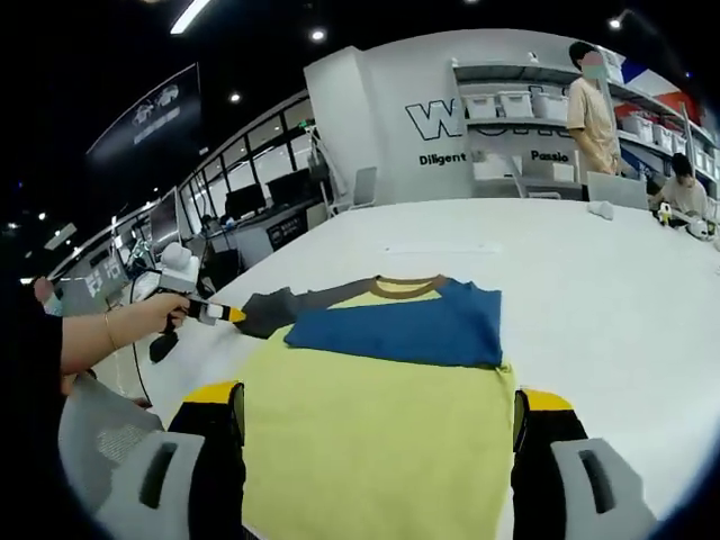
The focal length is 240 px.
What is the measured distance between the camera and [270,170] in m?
3.639

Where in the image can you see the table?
(630, 305)

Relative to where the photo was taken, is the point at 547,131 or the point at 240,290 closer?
the point at 240,290

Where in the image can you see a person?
[591,107]

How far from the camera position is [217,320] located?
0.462m

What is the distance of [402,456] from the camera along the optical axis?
6.50 inches

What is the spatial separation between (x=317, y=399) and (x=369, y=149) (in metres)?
2.605

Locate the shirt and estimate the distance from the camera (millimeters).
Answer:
[371,439], 186 millimeters

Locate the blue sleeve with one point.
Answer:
(399, 326)

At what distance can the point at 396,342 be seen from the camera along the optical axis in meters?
0.295

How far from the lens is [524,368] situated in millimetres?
209

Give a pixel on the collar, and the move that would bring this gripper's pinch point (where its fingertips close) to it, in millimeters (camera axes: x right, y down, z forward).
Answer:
(408, 286), offset (51, -48, 284)

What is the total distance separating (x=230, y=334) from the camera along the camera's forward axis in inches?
15.66

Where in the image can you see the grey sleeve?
(281, 306)

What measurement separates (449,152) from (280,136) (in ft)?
9.158

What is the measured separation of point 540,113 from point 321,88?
7.739 ft

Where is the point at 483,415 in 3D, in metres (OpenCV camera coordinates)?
(0.103, 0.125, 0.180)

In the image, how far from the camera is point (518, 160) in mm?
1736

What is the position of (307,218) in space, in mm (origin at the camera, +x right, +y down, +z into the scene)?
(-723, -698, 2494)

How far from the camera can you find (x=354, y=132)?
2.251m

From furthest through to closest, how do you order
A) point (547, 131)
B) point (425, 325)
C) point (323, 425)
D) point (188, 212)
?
point (188, 212), point (547, 131), point (425, 325), point (323, 425)

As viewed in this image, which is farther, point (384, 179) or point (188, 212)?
point (188, 212)

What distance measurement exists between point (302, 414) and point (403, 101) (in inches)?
114.31
